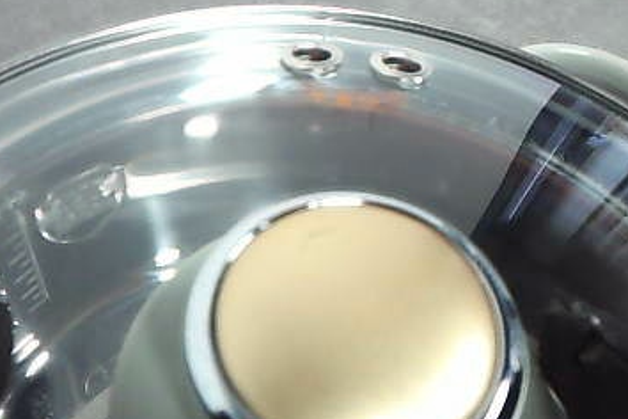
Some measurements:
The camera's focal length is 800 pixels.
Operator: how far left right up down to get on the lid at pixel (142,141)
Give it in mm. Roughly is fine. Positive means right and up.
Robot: -34, +6
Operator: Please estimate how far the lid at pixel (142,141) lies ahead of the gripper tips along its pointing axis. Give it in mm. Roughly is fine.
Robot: 74
